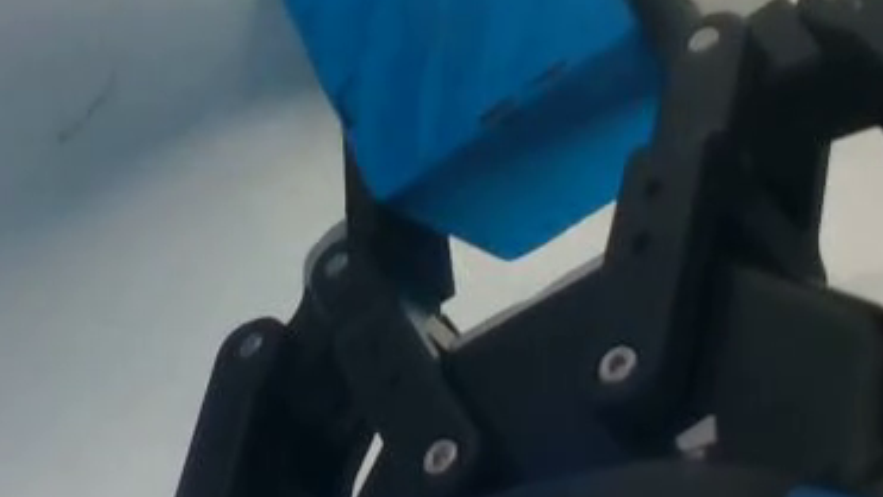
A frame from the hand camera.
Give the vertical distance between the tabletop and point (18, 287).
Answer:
0.0 cm
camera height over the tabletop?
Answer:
16.9 cm
